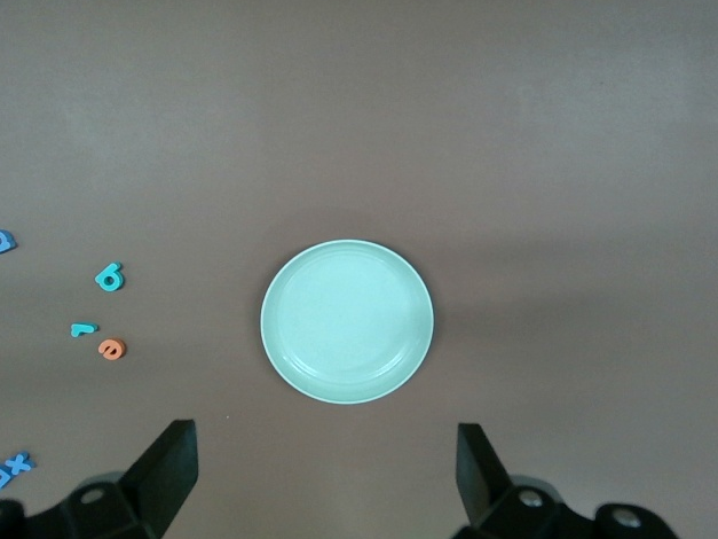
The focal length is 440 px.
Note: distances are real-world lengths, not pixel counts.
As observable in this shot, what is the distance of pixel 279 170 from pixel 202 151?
0.284 ft

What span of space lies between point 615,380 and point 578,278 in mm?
149

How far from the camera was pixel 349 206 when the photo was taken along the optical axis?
0.505 meters

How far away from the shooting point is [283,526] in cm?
59.1

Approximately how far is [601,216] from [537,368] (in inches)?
7.92

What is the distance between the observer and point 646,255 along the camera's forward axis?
1.745ft

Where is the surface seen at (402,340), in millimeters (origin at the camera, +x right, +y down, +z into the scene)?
(52, 85, 533)

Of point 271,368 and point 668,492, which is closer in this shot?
point 271,368

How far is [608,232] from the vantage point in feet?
1.719

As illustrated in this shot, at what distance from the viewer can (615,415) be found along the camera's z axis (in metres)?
0.575

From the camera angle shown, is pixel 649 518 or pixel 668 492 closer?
pixel 649 518

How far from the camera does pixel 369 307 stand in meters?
0.527

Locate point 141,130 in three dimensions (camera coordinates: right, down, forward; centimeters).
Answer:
(-23.6, -15.1, 47.8)

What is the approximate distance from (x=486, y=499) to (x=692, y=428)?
2.105ft

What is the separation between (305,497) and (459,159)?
18.53 inches

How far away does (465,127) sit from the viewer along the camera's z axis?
0.492 m

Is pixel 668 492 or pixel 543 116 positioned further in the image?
pixel 668 492

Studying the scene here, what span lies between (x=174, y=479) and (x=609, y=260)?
0.542 metres

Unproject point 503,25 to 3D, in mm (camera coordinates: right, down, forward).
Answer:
(155, -261, 472)

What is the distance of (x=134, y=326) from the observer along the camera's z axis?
0.524 metres

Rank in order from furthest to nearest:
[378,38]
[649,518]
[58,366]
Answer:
[58,366] → [378,38] → [649,518]

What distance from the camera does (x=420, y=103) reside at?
1.590ft

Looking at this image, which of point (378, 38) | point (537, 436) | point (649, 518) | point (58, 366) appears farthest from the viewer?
point (537, 436)
